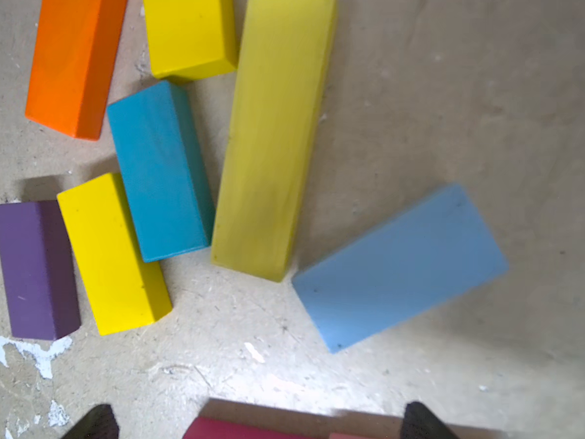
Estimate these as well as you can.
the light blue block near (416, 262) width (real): 1.1 in
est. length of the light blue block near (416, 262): 2.3 in
